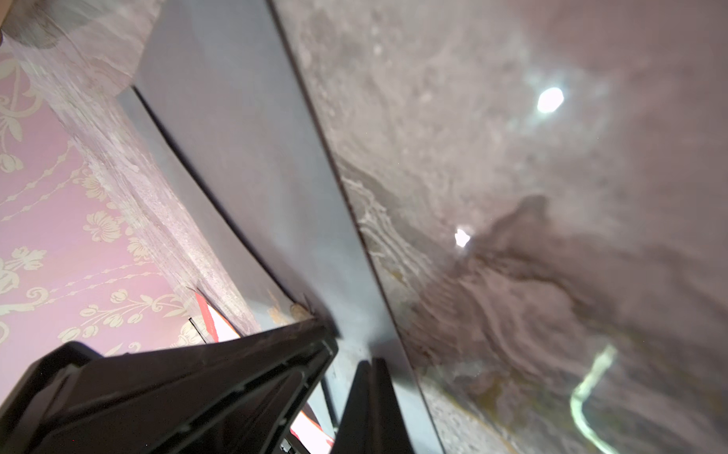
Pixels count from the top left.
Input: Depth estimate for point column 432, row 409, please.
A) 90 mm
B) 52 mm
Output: A
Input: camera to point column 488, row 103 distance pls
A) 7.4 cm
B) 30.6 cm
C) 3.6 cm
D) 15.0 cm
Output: C
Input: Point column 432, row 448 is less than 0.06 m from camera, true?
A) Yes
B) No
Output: B
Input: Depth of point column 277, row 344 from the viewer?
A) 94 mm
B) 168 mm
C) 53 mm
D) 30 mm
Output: A
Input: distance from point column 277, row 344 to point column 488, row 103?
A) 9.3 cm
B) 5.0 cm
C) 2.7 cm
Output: A
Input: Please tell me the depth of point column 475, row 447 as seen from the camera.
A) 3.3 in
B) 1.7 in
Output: A
